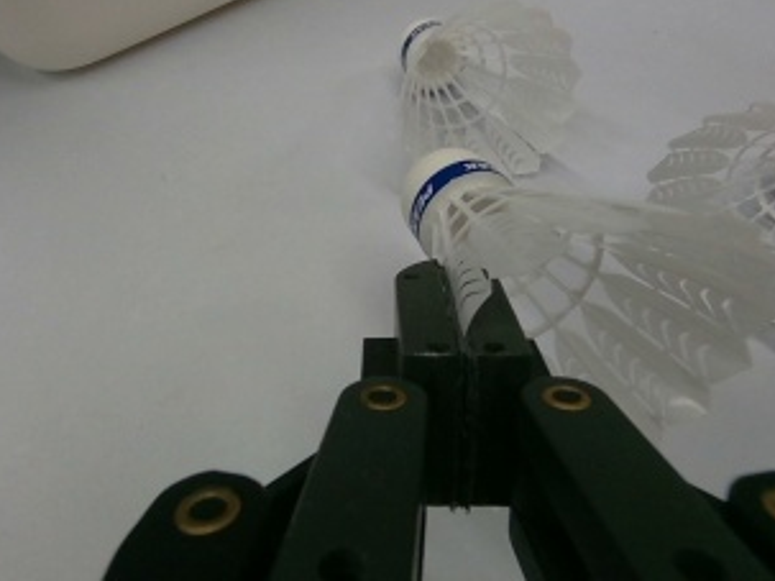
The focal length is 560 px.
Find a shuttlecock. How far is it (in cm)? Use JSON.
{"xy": [492, 75], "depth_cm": 21.2}
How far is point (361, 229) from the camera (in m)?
0.194
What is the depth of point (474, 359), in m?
0.078
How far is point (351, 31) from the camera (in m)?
0.267
